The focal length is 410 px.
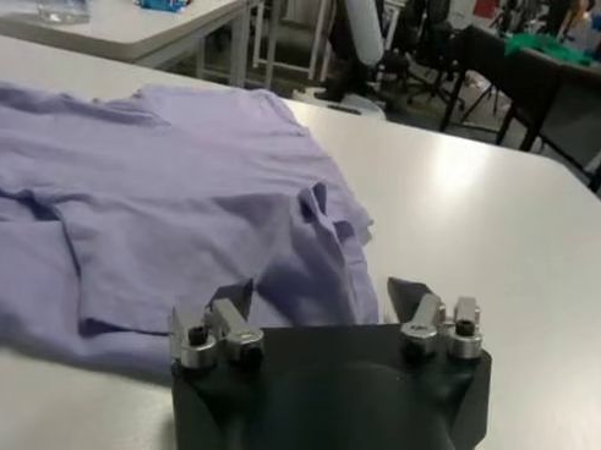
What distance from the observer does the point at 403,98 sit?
129.45 inches

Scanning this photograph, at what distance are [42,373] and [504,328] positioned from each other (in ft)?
0.750

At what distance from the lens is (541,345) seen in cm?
22.0

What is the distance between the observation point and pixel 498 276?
0.868 ft

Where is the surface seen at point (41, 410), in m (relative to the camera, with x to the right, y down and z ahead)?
(-0.095, 0.068, 0.155)

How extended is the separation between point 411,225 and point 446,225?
0.030 meters

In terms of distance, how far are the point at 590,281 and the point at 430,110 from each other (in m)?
3.157

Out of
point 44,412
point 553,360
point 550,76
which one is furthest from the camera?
point 550,76

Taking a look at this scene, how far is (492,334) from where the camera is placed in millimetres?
221

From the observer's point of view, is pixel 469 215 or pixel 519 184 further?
pixel 519 184

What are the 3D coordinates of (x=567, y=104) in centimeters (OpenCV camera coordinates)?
(146.2, -66.1, 210.5)

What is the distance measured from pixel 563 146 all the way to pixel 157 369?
258.2cm

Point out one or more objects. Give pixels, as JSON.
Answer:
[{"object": "T-shirt", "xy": [156, 184]}]

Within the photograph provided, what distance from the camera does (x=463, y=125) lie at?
306.8 cm

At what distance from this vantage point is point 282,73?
3.170m

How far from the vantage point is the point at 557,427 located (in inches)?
7.08

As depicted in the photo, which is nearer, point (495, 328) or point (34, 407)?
point (34, 407)

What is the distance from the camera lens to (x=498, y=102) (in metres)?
3.676
